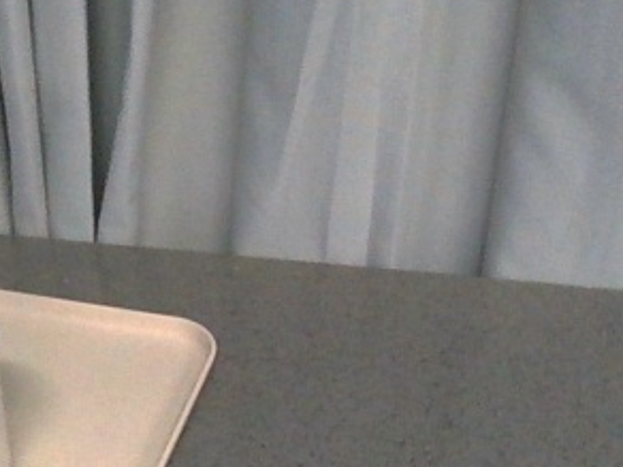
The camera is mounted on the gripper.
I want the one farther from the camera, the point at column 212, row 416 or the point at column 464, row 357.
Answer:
the point at column 464, row 357
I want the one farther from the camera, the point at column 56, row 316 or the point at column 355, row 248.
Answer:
the point at column 355, row 248
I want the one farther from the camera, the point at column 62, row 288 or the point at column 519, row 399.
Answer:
the point at column 62, row 288
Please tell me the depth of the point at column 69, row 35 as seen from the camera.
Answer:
0.590 meters
